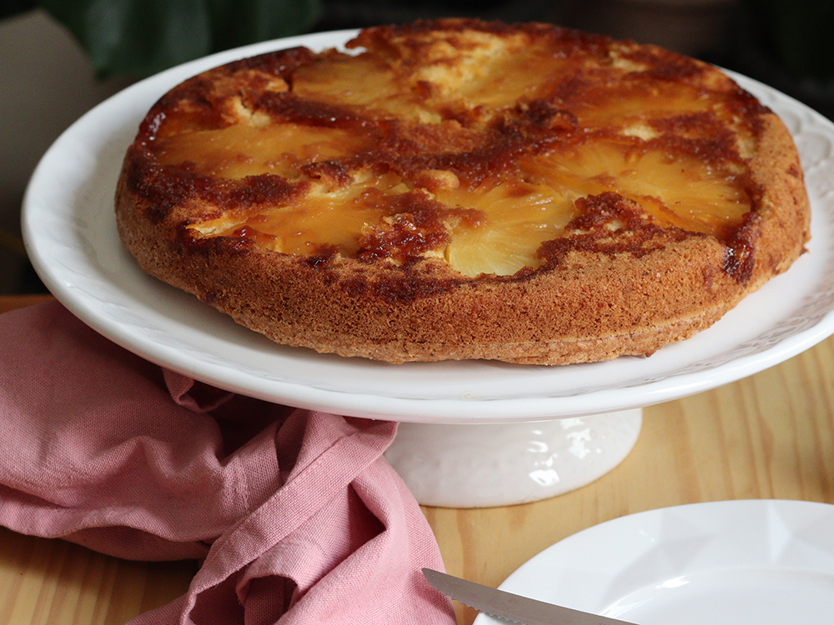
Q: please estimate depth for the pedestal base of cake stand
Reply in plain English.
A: The distance between the camera and the pedestal base of cake stand comes out to 47.7 cm.
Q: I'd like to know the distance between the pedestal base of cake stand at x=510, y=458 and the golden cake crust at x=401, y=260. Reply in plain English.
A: The vector from the pedestal base of cake stand at x=510, y=458 to the golden cake crust at x=401, y=260 has a length of 8.2 cm.
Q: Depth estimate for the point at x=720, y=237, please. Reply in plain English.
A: Measured from the camera, the point at x=720, y=237 is 47.0 cm away.
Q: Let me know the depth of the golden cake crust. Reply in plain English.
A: The image puts the golden cake crust at a depth of 45.3 cm.
